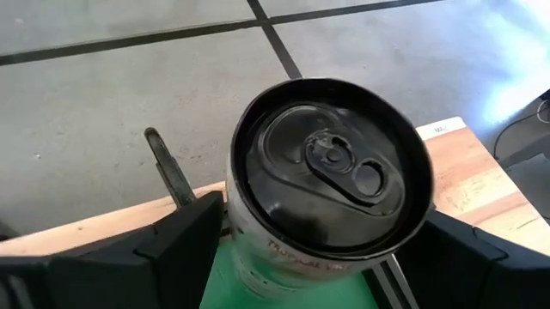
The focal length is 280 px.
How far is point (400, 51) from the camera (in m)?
1.47
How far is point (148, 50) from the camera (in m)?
1.30
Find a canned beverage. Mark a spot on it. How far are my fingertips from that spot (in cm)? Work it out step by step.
Where the fingertips would meet: at (304, 203), depth ≈ 10.9 cm
Canned beverage: at (329, 181), depth ≈ 7.8 cm
Forward = object depth − fingertip depth = 7.8 − 10.9 = -3.1 cm
Right of the fingertips ≈ 0.4 cm
Down from the fingertips ≈ -1.1 cm
Total distance = √(forward² + right² + down²) = √((-3.1)² + 0.4² + (-1.1)²) = 3.3 cm
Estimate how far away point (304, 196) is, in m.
0.08
